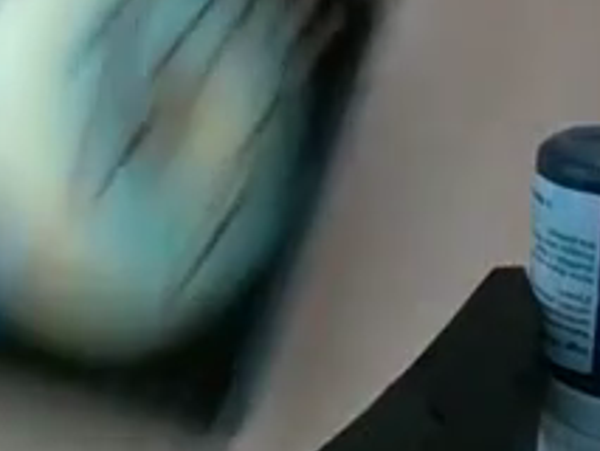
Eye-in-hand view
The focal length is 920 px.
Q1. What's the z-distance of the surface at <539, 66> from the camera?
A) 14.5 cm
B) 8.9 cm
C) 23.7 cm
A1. C) 23.7 cm

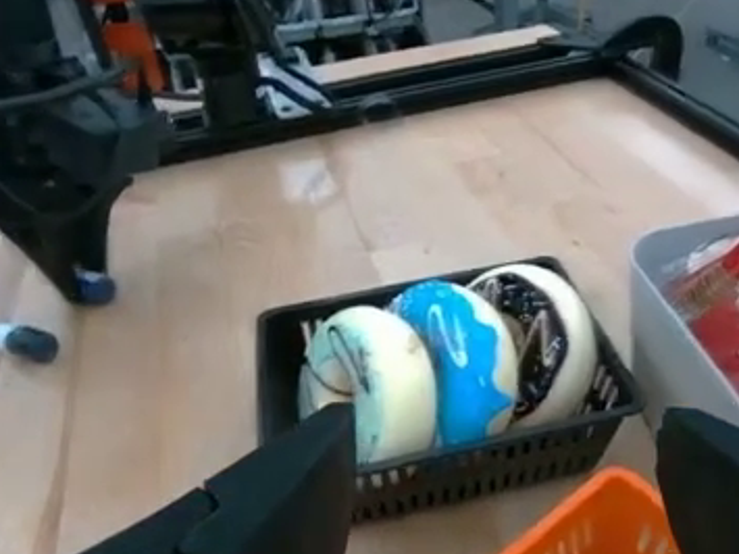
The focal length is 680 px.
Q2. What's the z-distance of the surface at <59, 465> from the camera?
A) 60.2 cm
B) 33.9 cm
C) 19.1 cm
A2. B) 33.9 cm

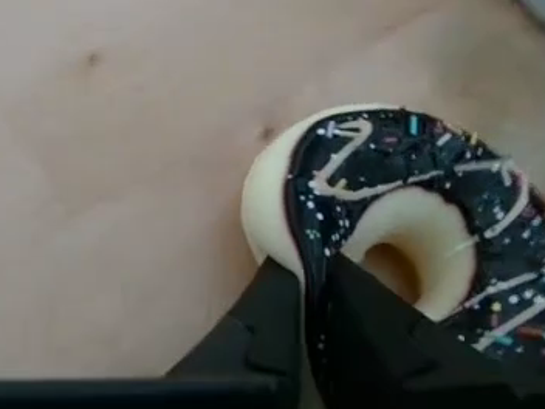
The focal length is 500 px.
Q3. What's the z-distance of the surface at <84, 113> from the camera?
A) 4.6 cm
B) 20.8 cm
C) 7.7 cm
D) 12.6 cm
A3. D) 12.6 cm

